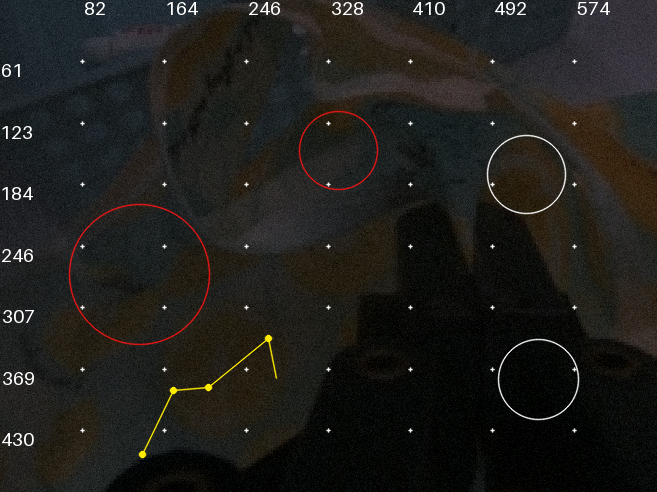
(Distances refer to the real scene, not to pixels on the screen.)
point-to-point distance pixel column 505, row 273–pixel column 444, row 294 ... 0.9 cm
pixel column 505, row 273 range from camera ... 8.5 cm
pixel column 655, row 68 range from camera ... 32.3 cm
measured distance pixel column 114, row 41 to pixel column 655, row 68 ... 27.5 cm
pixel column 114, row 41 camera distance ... 34.1 cm
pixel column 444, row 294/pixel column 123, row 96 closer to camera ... pixel column 444, row 294
